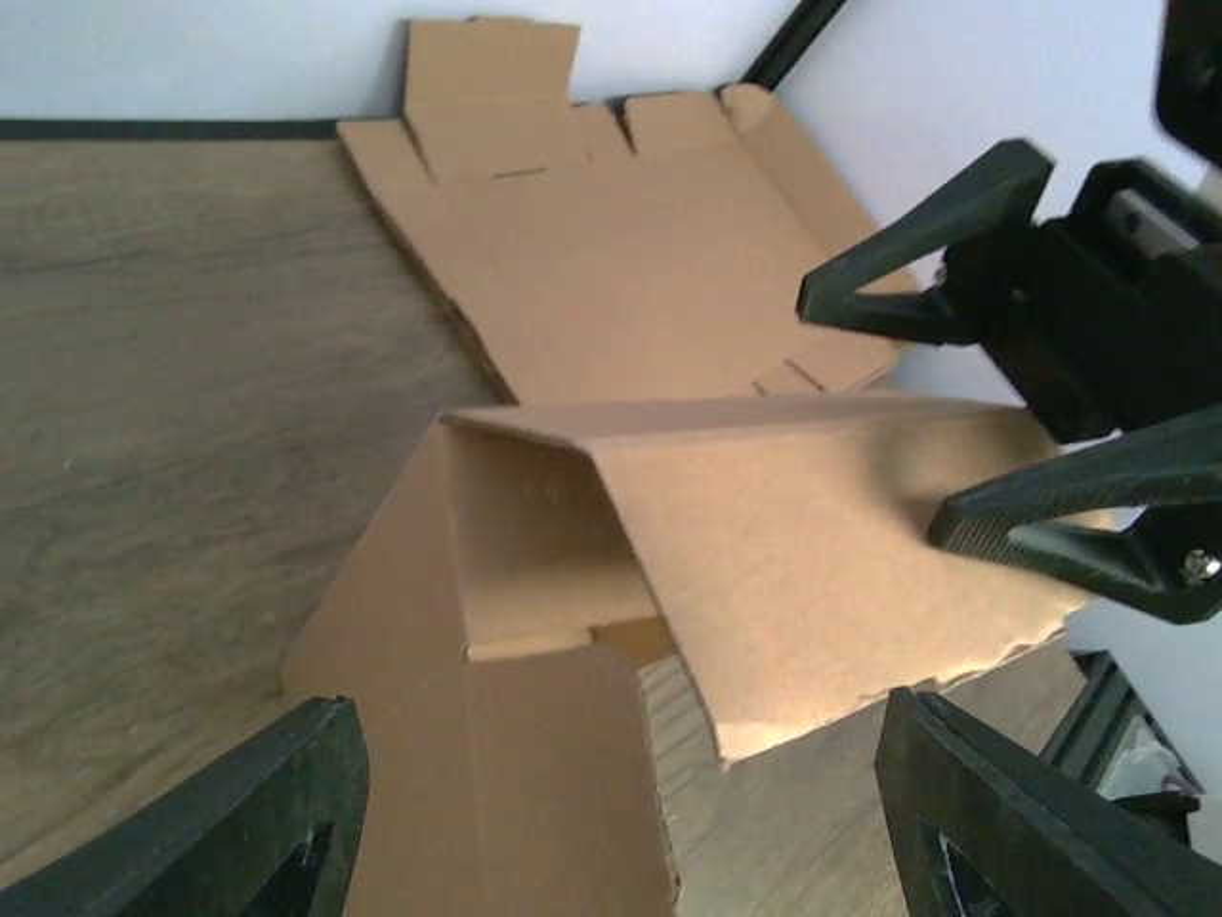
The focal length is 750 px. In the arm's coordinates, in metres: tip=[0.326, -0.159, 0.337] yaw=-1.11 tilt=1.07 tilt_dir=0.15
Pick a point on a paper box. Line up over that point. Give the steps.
Paper box: pixel (554, 549)
Spot straight below the gripper: (274, 873)
Gap right in the picture ≈ 0.024 m
Gap up in the picture ≈ 0.064 m
Picture right, in the arm's axes = (cos(yaw), sin(yaw)) = (cos(-1.11), sin(-1.11)) = (0.445, -0.896)
Picture up, in the arm's axes = (-sin(yaw), cos(yaw)) = (0.896, 0.445)
Move = gap right * picture right + gap up * picture up = 0.024 * (0.445, -0.896) + 0.064 * (0.896, 0.445) = (0.068, 0.007) m
Goal = tip + move = (0.326, -0.159) + (0.068, 0.007) = (0.394, -0.152) m
Length of the move = sqrt(0.068^2 + 0.007^2) = 0.068 m
Lined up already (within 0.02 m)? 0.068 >= 0.02, so no
